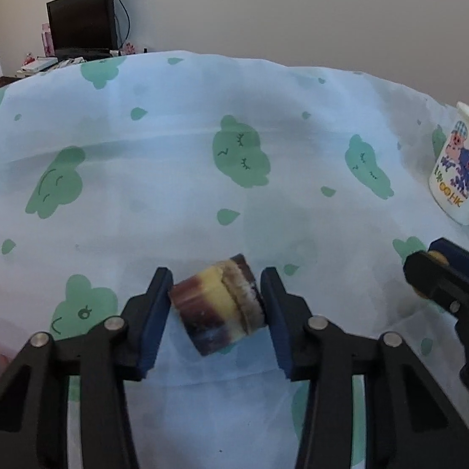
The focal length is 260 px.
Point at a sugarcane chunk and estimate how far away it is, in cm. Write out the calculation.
Location: (217, 311)
Edges: (183, 325), (256, 287)
Size in the image = √((256 − 183)² + (325 − 287)²) = 82 px
Physical size ≈ 3.1 cm
Distance = focal length × physical size / size in the image = 260 × 3.1 / 82 = 9.8 cm
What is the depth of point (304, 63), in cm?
96.8
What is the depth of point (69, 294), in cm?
12.0
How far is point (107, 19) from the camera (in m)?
1.096
